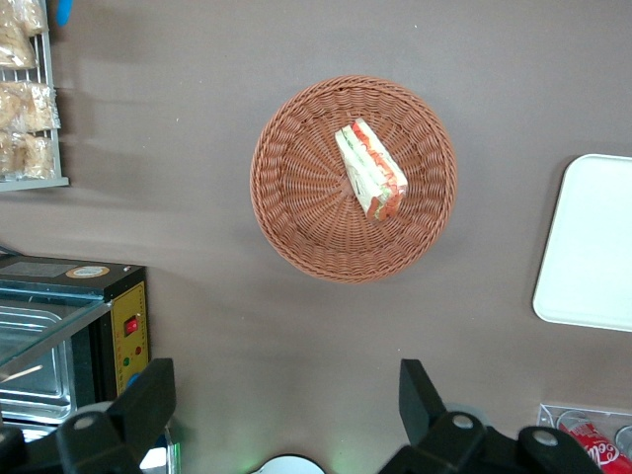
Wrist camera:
(1) Along the viewing direction, how far away is the spot at pixel (113, 432)?
Solution: 0.102 m
(2) Give the pixel coordinates of any basket.
Solution: (296, 212)
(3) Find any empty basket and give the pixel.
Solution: not in view
(4) Find any tray. Give the pixel, then the depth in m.
Solution: (593, 248), 0.589 m
(5) Given 0.3 m, is the spot at pixel (249, 141) nearer the camera than that? True or false?
Solution: false
(6) If I drew a straight line from the sandwich at (372, 183) to the spot at pixel (212, 305), how long would it be?
Solution: 0.359 m
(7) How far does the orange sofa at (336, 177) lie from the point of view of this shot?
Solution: orange sofa not found
